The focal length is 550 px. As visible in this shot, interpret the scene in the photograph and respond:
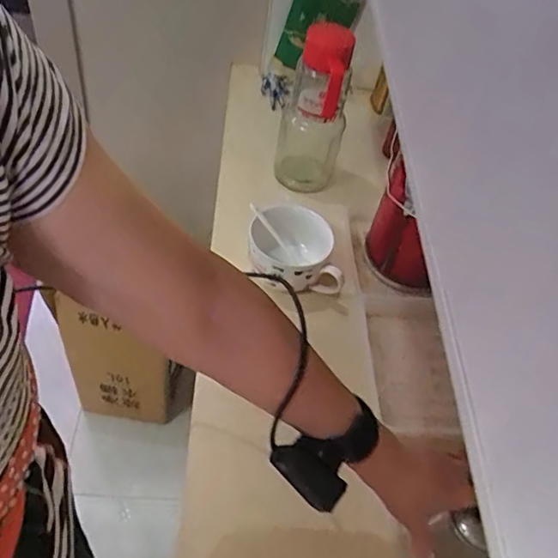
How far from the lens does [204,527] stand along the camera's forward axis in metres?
0.61

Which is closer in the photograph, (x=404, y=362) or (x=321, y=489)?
(x=321, y=489)

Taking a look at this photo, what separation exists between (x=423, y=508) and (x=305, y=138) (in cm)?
62.8

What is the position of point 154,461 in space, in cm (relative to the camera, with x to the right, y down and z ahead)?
(-32.0, 47.0, 142.0)

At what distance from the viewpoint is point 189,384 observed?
1329 mm

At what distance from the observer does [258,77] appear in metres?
1.16

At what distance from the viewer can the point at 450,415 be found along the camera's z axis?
73.6cm

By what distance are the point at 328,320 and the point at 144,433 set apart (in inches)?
33.70

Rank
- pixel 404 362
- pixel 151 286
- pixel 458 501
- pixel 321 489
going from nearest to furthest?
1. pixel 151 286
2. pixel 321 489
3. pixel 458 501
4. pixel 404 362

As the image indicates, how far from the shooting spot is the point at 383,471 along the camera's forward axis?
51.1cm

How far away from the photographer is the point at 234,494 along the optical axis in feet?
2.07

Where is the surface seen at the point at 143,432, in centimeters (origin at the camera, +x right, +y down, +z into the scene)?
(-36.0, 40.8, 146.8)

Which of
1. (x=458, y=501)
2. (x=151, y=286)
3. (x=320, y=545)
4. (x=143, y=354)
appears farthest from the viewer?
(x=143, y=354)

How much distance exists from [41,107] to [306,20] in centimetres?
93.0

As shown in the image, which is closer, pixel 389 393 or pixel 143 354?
pixel 389 393

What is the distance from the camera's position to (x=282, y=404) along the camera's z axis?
1.505 ft

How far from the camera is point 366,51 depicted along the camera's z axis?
111.5cm

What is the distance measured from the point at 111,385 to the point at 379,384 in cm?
79.5

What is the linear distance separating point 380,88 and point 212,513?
885 millimetres

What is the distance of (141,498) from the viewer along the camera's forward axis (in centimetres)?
133.3

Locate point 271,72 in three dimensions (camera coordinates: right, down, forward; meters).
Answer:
(-0.015, -0.425, 1.135)

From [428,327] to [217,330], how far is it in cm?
48.9

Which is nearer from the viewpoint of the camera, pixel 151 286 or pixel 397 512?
pixel 151 286
